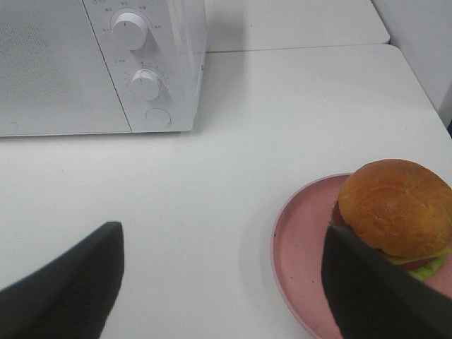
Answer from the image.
Straight-line range from the fingertips to the pink plate at column 296, row 247: 0.289 metres.
The side offset from the fingertips to the burger at column 392, row 207 works out to 0.140 metres to the right.
Depth-wise, along the approach, the burger at column 392, row 207 lies in front of the fingers by 0.154 metres.
